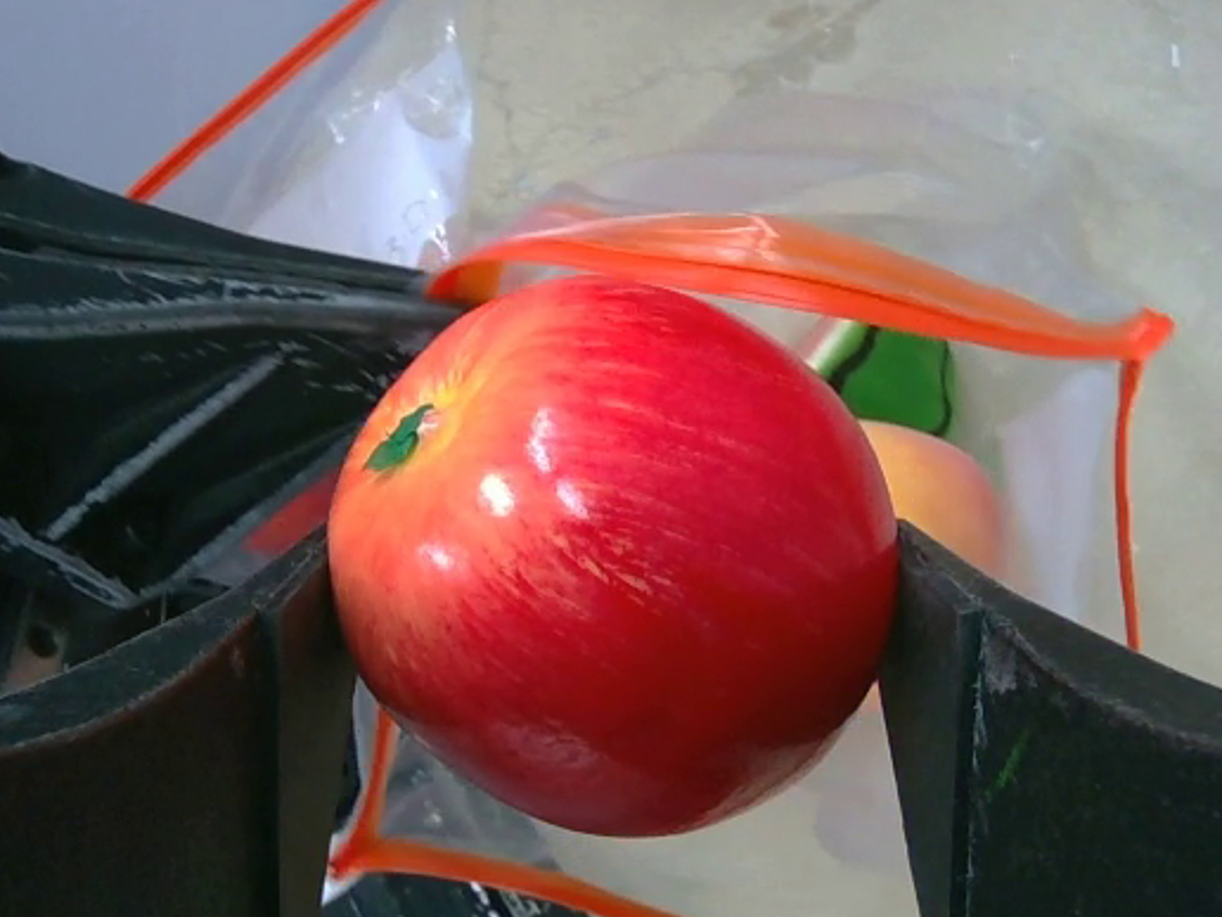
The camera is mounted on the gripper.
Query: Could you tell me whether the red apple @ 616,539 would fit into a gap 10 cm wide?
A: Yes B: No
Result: A
